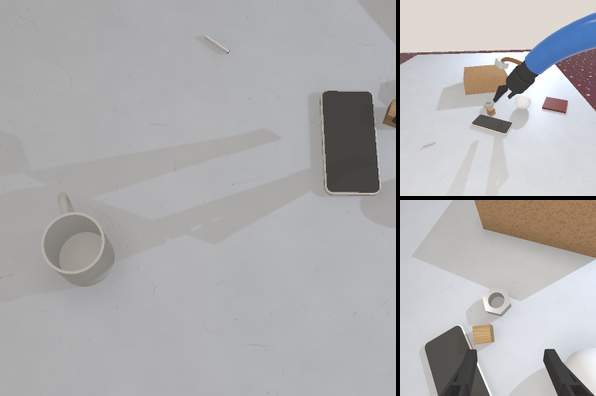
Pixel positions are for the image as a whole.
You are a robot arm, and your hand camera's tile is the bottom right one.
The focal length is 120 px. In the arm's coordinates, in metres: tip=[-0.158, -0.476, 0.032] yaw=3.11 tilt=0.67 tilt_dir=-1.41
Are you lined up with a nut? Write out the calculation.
Nut: pixel (494, 294)
Spot straight below the gripper: (513, 349)
Offset right in the picture ≈ -0.027 m
Offset up in the picture ≈ 0.080 m
Picture right, in the arm's axes = (cos(yaw), sin(yaw)) = (cos(3.11), sin(3.11)) = (-1.000, 0.032)
Picture up, in the arm's axes = (-sin(yaw), cos(yaw)) = (-0.032, -1.000)
Move = offset right × picture right + offset up × picture up = -0.027 × (-1.000, 0.032) + 0.080 × (-0.032, -1.000) = (0.024, -0.081) m
Goal = tip + move = (-0.158, -0.476) + (0.024, -0.081) = (-0.134, -0.557) m
Distance to move = √(0.024² + (-0.081)²) = 0.084 m
Lined up (within 0.02 m)? 0.084 ≥ 0.02, so no
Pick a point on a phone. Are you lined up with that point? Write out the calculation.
Phone: pixel (450, 359)
Spot straight below the gripper: (513, 349)
Offset right in the picture ≈ -0.092 m
Offset up in the picture ≈ -0.013 m
Picture right, in the arm's axes = (cos(yaw), sin(yaw)) = (cos(3.11), sin(3.11)) = (-1.000, 0.032)
Picture up, in the arm's axes = (-sin(yaw), cos(yaw)) = (-0.032, -1.000)
Move = offset right × picture right + offset up × picture up = -0.092 × (-1.000, 0.032) + (-0.013) × (-0.032, -1.000) = (0.092, 0.010) m
Goal = tip + move = (-0.158, -0.476) + (0.092, 0.010) = (-0.066, -0.466) m
Distance to move = √(0.092² + 0.010²) = 0.093 m
Lined up (within 0.02 m)? 0.093 ≥ 0.02, so no
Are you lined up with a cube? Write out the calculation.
Cube: pixel (483, 334)
Spot straight below the gripper: (513, 349)
Offset right in the picture ≈ -0.039 m
Offset up in the picture ≈ 0.021 m
Picture right, in the arm's axes = (cos(yaw), sin(yaw)) = (cos(3.11), sin(3.11)) = (-1.000, 0.032)
Picture up, in the arm's axes = (-sin(yaw), cos(yaw)) = (-0.032, -1.000)
Move = offset right × picture right + offset up × picture up = -0.039 × (-1.000, 0.032) + 0.021 × (-0.032, -1.000) = (0.038, -0.022) m
Goal = tip + move = (-0.158, -0.476) + (0.038, -0.022) = (-0.120, -0.498) m
Distance to move = √(0.038² + (-0.022)²) = 0.044 m
Lined up (within 0.02 m)? 0.044 ≥ 0.02, so no
